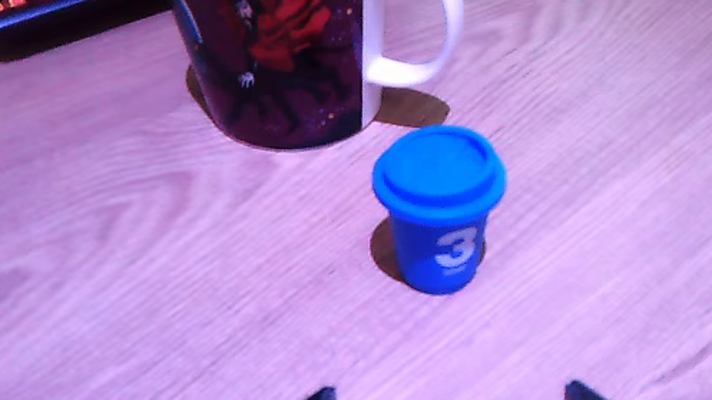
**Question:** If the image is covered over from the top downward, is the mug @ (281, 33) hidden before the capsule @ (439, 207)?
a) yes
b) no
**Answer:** a) yes

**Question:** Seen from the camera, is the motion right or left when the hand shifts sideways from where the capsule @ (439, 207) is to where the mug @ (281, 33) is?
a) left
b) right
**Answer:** a) left

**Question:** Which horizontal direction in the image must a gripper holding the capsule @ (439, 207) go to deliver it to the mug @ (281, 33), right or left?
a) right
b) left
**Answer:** b) left

